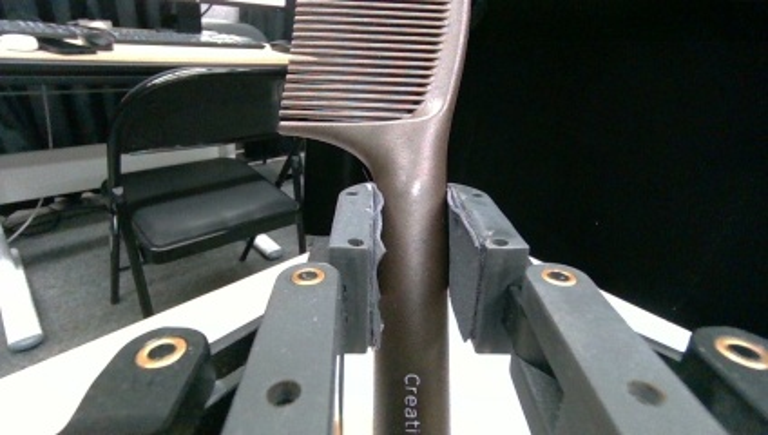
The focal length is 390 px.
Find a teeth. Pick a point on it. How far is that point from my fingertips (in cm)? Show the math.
Where the fingertips would meet: pixel (419, 224), depth ~ 11.2 cm
Teeth: pixel (368, 42), depth ~ 11.1 cm
Ahead = object depth - fingertip depth = 11.1 - 11.2 = -0.1 cm
Right of the fingertips ~ -1.4 cm
Down from the fingertips ~ -5.2 cm
Straight-line distance = sqrt(ahead**2 + right**2 + down**2) = sqrt((-0.1)**2 + (-1.4)**2 + (-5.2)**2) = 5.4 cm
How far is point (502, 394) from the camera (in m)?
0.30
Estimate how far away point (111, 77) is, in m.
0.78
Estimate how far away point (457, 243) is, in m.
0.10
